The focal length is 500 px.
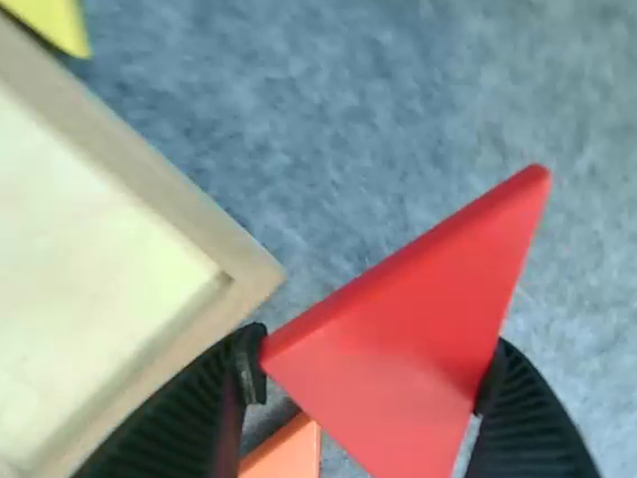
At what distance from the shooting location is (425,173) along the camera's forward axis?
0.147 m

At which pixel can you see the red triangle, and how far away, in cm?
(417,337), 10.3 cm

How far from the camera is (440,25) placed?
135 mm

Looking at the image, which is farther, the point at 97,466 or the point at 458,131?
the point at 458,131

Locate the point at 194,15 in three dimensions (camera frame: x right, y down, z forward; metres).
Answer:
(-0.032, -0.058, 0.132)

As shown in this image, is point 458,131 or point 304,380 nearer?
point 304,380

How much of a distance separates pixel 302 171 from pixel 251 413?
81mm

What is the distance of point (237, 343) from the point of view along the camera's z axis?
0.355ft

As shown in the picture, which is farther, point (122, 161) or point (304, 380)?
point (122, 161)

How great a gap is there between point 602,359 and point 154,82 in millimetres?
165

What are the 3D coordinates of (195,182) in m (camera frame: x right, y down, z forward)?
(-0.035, -0.016, 0.144)

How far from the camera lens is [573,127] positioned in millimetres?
146

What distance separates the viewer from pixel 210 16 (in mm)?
132

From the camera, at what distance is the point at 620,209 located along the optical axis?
154 millimetres

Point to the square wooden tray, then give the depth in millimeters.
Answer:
[240, 272], 145 millimeters

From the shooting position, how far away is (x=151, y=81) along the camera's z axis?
5.36 inches

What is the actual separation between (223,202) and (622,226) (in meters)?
0.121

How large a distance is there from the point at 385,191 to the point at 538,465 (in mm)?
84

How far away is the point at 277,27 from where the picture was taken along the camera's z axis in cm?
13.3
